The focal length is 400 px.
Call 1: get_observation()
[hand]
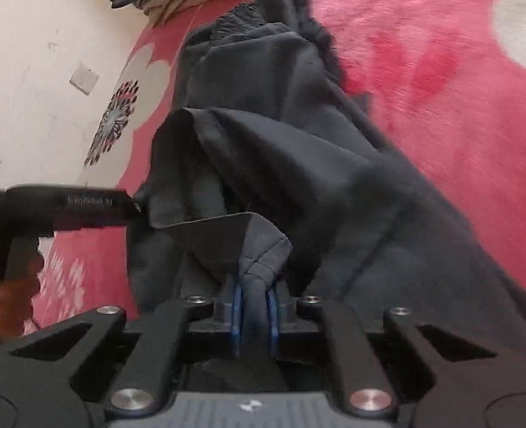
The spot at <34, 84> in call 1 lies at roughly 43.1 in from the camera.
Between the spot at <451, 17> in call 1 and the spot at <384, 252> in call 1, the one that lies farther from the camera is the spot at <451, 17> in call 1.
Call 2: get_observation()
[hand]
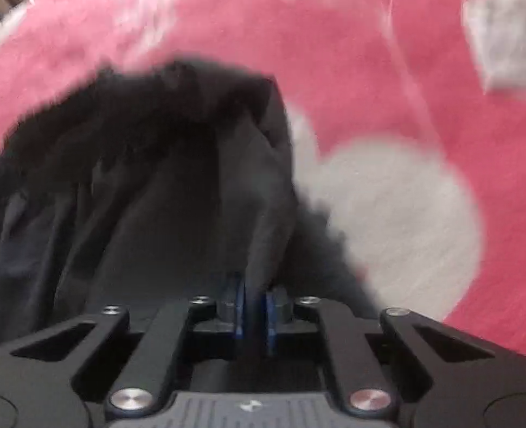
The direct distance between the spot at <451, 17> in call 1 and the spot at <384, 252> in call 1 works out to 8.3 in.
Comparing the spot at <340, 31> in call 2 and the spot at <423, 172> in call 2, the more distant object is the spot at <340, 31> in call 2.
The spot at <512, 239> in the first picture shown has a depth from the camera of 7.3 in.
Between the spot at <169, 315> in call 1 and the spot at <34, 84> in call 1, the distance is 51.1 in.
